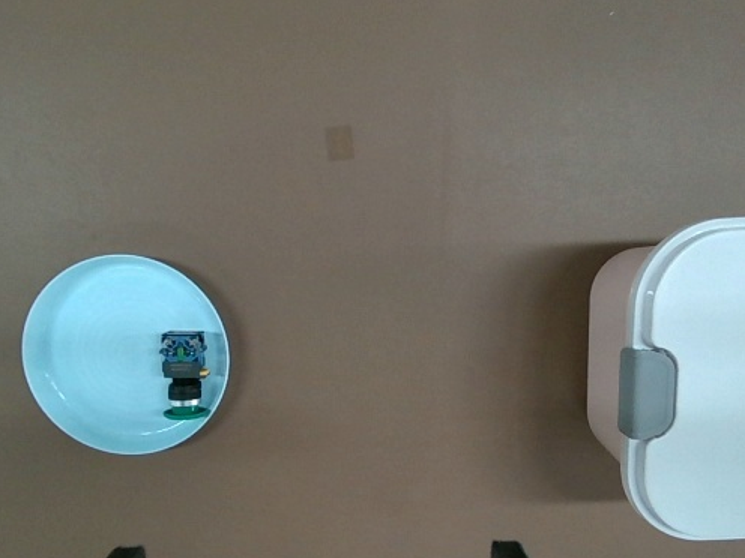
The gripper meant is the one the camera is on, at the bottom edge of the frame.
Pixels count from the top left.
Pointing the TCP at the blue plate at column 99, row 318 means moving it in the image up.
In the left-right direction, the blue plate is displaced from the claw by 227 mm to the left.
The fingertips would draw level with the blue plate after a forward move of 370 mm.
